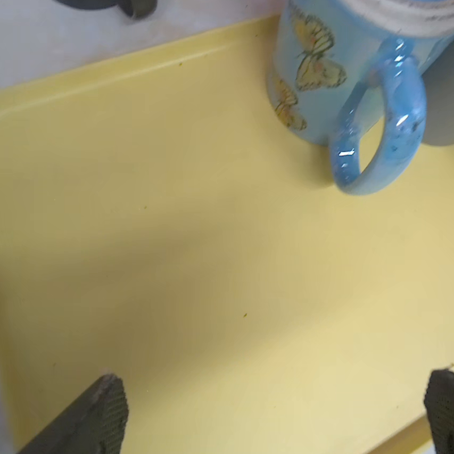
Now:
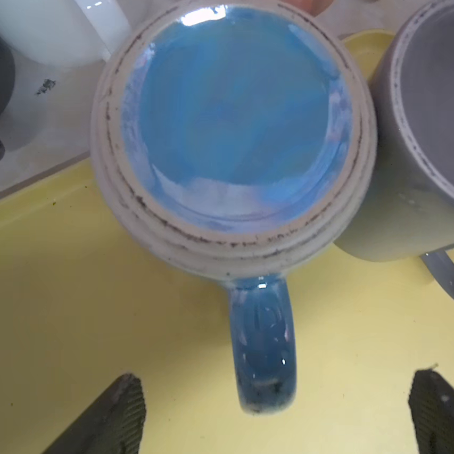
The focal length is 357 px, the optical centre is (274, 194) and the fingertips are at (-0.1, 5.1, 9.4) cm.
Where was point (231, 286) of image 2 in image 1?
[399, 47]
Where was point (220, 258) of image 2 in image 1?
[398, 14]
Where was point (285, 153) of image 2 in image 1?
out of view
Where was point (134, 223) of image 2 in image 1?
out of view
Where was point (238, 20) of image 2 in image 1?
out of view
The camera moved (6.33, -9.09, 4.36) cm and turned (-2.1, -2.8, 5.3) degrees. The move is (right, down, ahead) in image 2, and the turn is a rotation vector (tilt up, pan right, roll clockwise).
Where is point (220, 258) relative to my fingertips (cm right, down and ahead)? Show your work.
Same point in image 1: (398, 14)
Lens distortion: small
With the camera's turn undone = (398, 14) rotated by (2.1, 2.8, -5.3) degrees = (402, -18)
Disparity in y = -18 - 258 = -276 px
Pixels from centre = -18 - 194 = -212 px
Depth = (focal length * move down - pixels from centre * move ahead) / disparity = (357 * (-9.09) - (-212) * 4.36) / (-276) = (-3245.13 - (-924.32)) / (-276) = -2320.81 / (-276) = 8.4 cm
Right of the camera = (x - centre x) * depth / focal length = (220 - 274) * 8.4 / 357 = -1.3 cm
Down from the camera = (y - centre y) * depth / focal length = (258 - 194) * 8.4 / 357 = 1.5 cm
Offset = (right, down, depth) - fingertips = (-1.3, 1.5, 8.4) - (-0.1, 5.1, 9.4) = (-1.2, -3.6, -1.0) cm
Would the fingertips close on that exact spot? no
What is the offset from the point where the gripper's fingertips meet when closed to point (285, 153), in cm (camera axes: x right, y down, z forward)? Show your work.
Same point in image 1: out of view, so can't triangulate
Depth ≈ 10.0 cm
Right of the camera = (x - centre x) * depth / focal length = (285 - 274) * 10.0 / 357 = 0.3 cm
Down from the camera = (y - centre y) * depth / focal length = (153 - 194) * 10.0 / 357 = -1.1 cm
Offset = (right, down, depth) - fingertips = (0.3, -1.1, 10.0) - (-0.1, 5.1, 9.4) = (0.4, -6.2, 0.6) cm
Would the fingertips close on that exact spot? no
